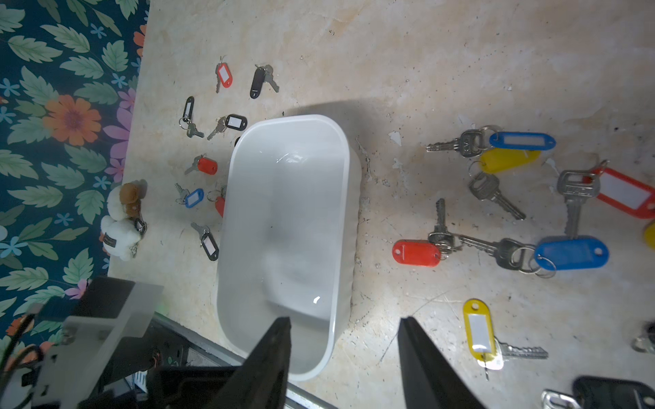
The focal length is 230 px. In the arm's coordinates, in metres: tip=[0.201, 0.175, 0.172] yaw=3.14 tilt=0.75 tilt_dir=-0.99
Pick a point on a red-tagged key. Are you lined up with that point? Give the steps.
Red-tagged key: pixel (412, 252)
Going straight down, the gripper lands at: (407, 274)
Error right in the image ~ 0.007 m
Error up in the image ~ 0.021 m
Image right, in the arm's axes = (cos(yaw), sin(yaw)) = (cos(3.14), sin(3.14)) = (-1.000, 0.002)
Image up, in the arm's axes = (-sin(yaw), cos(yaw)) = (-0.002, -1.000)
Move = error right * image right + error up * image up = 0.007 * (-1.000, 0.002) + 0.021 * (-0.002, -1.000) = (-0.007, -0.021) m
Goal = tip + move = (0.201, 0.175) + (-0.007, -0.021) = (0.194, 0.154) m
Distance to move = sqrt((-0.007)**2 + (-0.021)**2) = 0.022 m
Lined up (within 0.02 m)? 0.022 >= 0.02, so no
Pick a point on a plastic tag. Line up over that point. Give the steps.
Plastic tag: pixel (581, 253)
Going straight down, the gripper lands at: (407, 274)
Error right in the image ~ 0.136 m
Error up in the image ~ 0.024 m
Image right, in the arm's axes = (cos(yaw), sin(yaw)) = (cos(3.14), sin(3.14)) = (-1.000, 0.002)
Image up, in the arm's axes = (-sin(yaw), cos(yaw)) = (-0.002, -1.000)
Move = error right * image right + error up * image up = 0.136 * (-1.000, 0.002) + 0.024 * (-0.002, -1.000) = (-0.136, -0.024) m
Goal = tip + move = (0.201, 0.175) + (-0.136, -0.024) = (0.065, 0.151) m
Distance to move = sqrt((-0.136)**2 + (-0.024)**2) = 0.138 m
Lined up before moving (within 0.02 m)? 0.138 >= 0.02, so no
